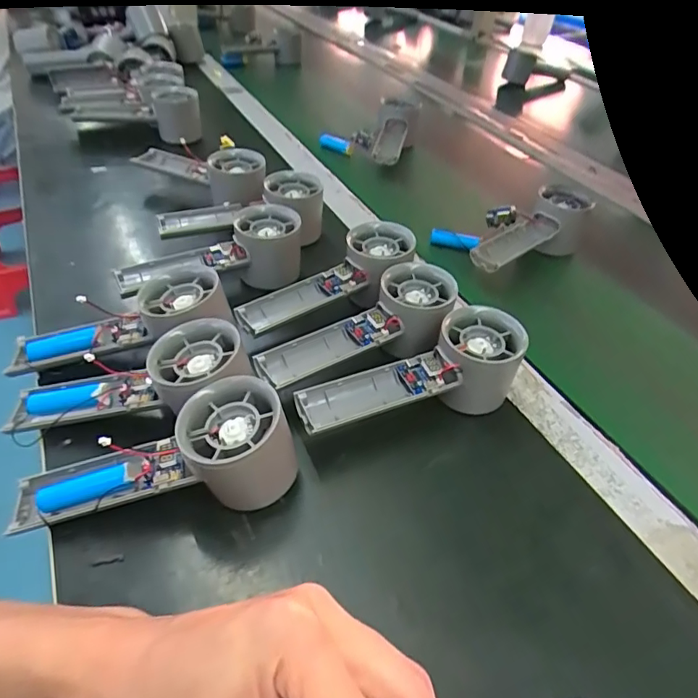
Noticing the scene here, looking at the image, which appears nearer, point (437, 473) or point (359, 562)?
point (359, 562)

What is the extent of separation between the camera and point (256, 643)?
0.561 ft

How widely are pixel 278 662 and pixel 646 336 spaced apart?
1.813 ft

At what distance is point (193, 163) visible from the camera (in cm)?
53.7

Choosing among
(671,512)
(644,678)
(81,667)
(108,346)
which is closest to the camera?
(81,667)

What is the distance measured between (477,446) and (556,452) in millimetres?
53

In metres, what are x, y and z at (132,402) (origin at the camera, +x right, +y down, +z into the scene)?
(-0.135, 0.034, 0.314)

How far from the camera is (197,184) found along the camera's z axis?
1.787 feet

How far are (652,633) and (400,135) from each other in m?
0.610

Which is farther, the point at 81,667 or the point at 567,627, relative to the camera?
the point at 567,627

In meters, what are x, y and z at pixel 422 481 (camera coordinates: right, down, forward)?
(0.047, 0.084, 0.321)

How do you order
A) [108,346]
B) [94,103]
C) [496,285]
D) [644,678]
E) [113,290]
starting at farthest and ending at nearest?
[94,103] → [496,285] → [113,290] → [108,346] → [644,678]

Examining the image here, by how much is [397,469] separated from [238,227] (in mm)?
245

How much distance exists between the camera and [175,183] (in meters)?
0.552

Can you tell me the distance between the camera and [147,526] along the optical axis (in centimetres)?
28.7

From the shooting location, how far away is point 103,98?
0.604 meters

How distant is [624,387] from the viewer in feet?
1.960

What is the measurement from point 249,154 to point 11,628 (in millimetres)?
452

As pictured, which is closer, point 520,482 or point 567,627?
point 567,627

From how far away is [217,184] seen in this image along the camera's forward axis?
0.521 m

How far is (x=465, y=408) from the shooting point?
356mm

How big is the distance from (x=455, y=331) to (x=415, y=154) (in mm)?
494

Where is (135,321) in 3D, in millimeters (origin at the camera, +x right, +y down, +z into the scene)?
(-150, -20, 355)
